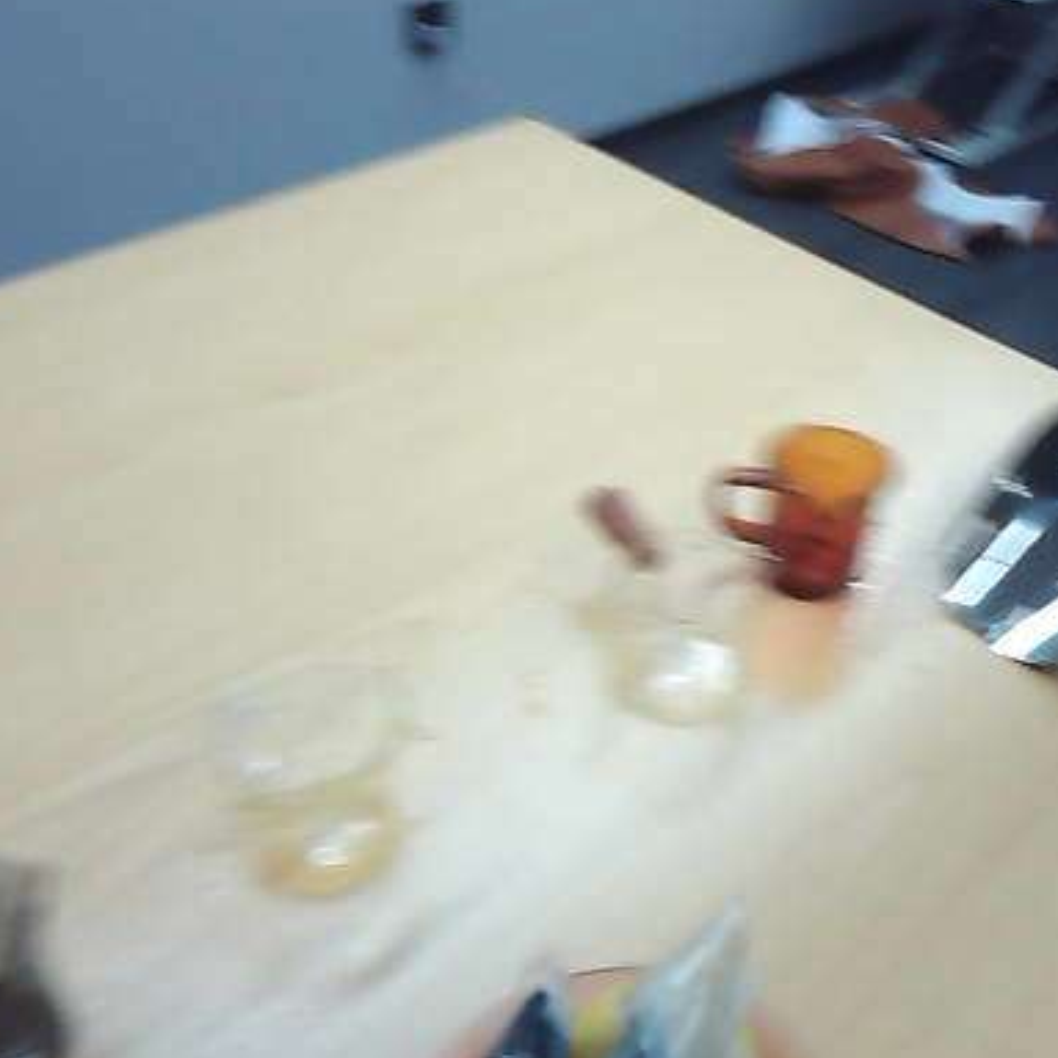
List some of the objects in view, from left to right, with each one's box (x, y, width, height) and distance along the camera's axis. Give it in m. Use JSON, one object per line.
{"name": "clear glass cup", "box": [210, 660, 199, 235], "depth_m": 0.483}
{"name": "clear glass cup", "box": [608, 530, 149, 194], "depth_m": 0.534}
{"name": "amber glass mug", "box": [713, 425, 176, 174], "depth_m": 0.562}
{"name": "brown and white cloth", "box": [735, 94, 323, 166], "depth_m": 2.655}

